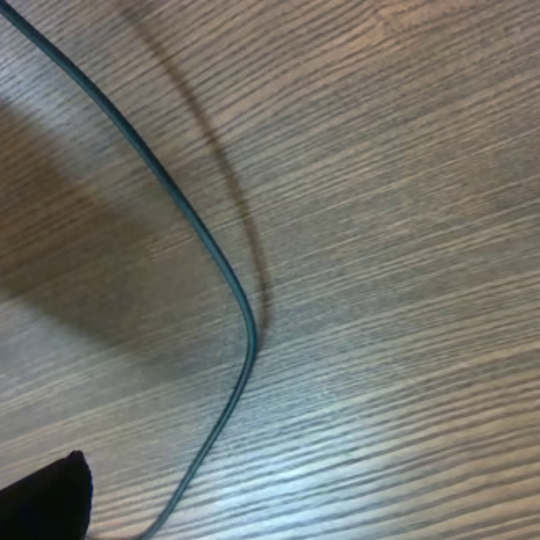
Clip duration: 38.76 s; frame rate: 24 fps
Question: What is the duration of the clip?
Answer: The clip lasts 38.76 s.

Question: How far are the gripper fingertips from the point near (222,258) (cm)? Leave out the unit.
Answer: 14.0

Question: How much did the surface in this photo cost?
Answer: The photo can't show that.

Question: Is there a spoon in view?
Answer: No, there isn't.

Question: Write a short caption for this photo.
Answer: A dark cable curving across a wood-grain surface

